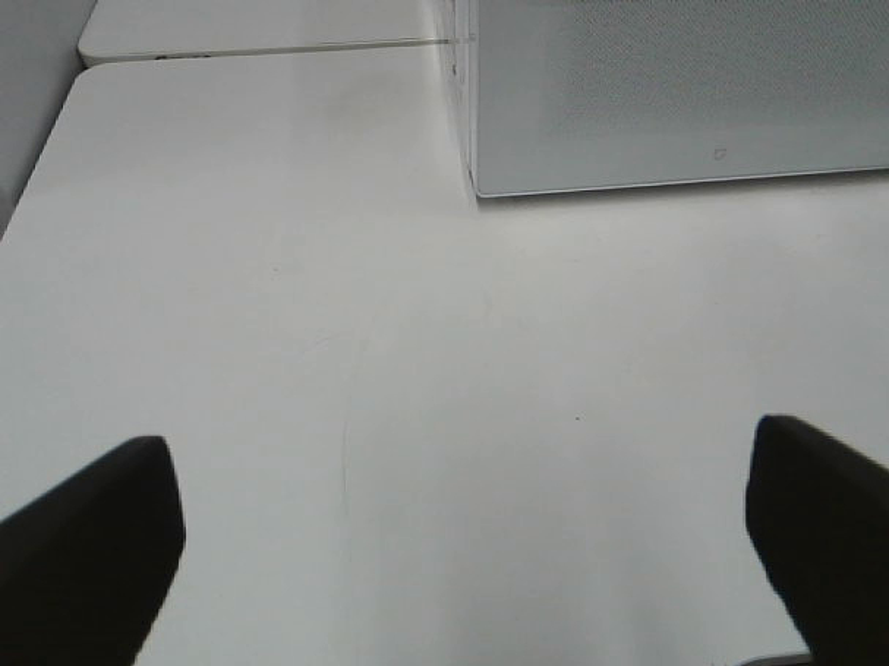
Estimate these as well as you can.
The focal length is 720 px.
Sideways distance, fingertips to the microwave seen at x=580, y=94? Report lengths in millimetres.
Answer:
Right 79 millimetres
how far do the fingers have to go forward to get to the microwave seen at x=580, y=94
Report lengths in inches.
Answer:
15.2 inches
